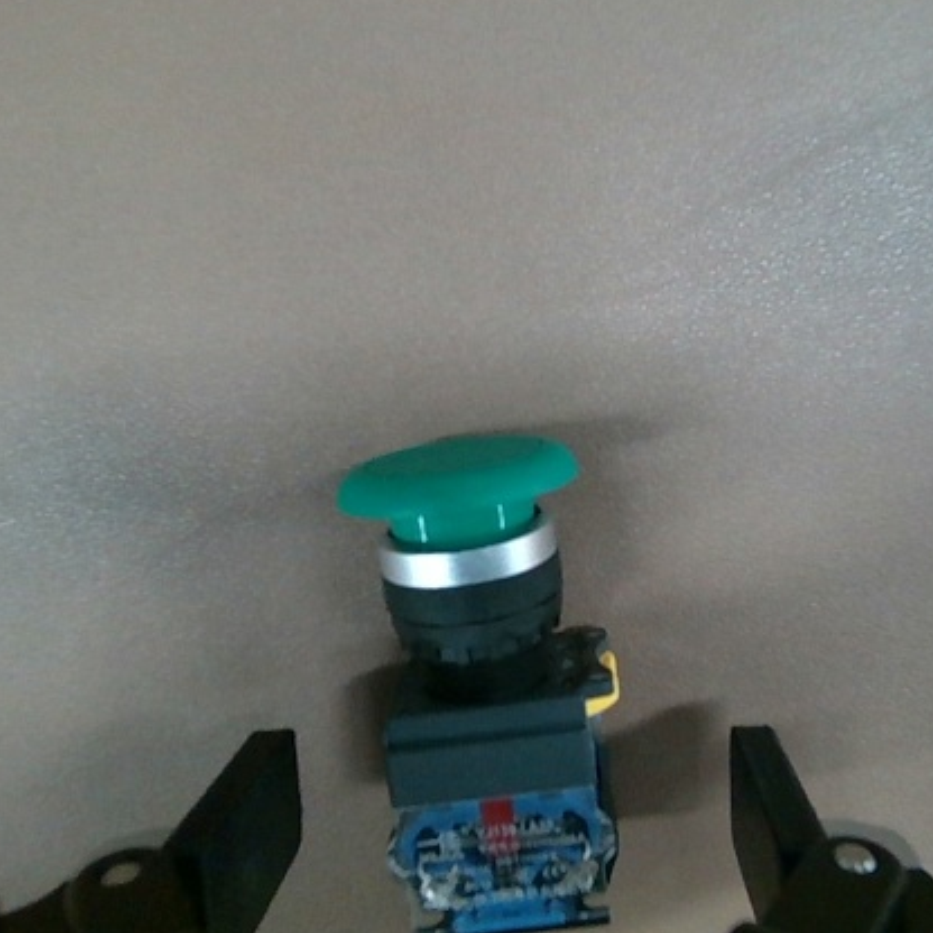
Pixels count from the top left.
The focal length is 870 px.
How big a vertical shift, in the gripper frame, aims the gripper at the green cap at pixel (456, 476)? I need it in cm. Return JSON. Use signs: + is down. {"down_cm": -5.7}
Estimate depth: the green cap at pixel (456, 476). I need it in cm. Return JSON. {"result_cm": 13.2}
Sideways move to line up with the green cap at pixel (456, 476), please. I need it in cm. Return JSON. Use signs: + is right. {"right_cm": -0.7}
